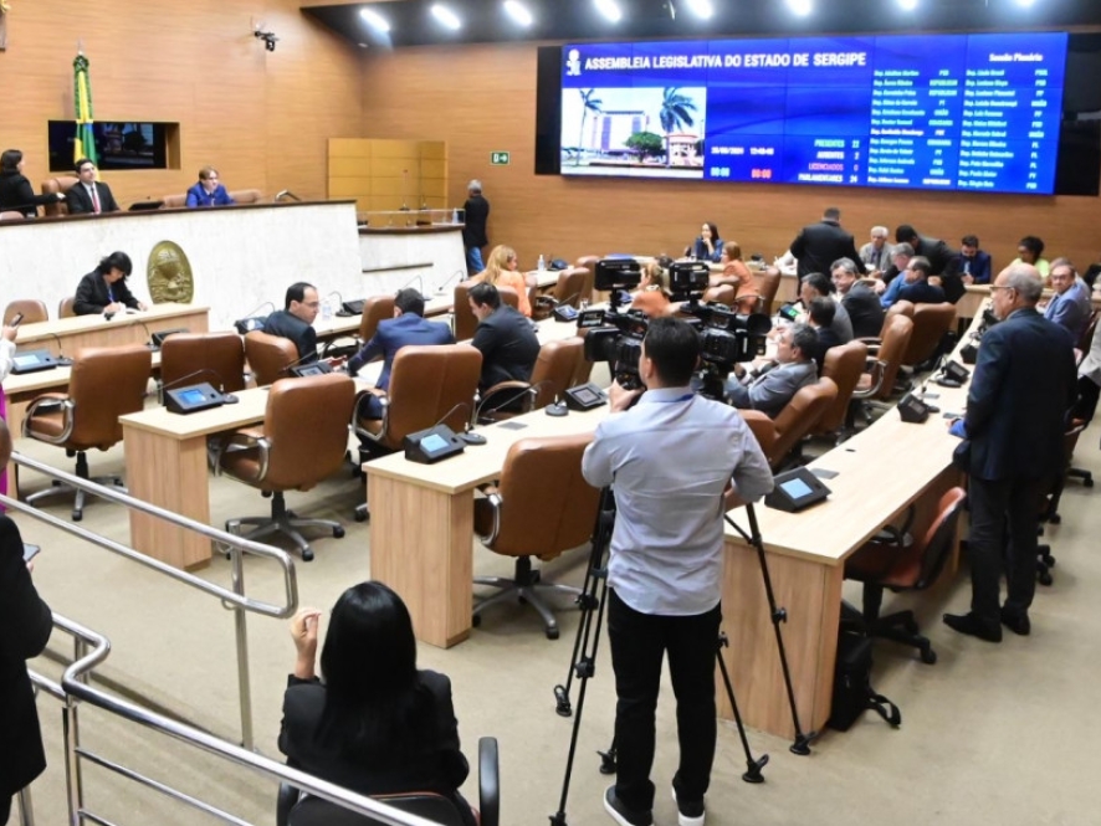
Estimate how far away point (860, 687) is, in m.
4.29
